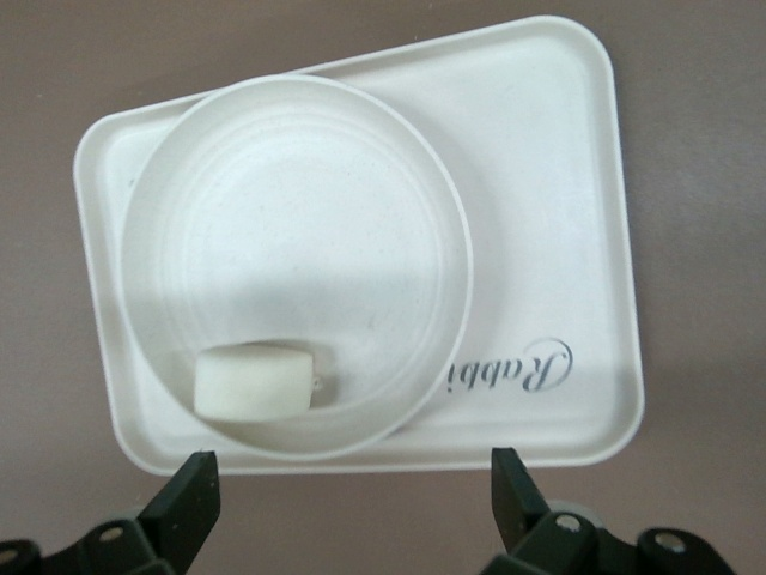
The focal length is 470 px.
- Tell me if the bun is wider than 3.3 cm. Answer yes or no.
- yes
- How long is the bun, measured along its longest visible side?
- 7 cm
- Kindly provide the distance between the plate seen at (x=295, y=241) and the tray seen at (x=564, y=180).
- 15 cm
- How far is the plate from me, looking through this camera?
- 26 cm
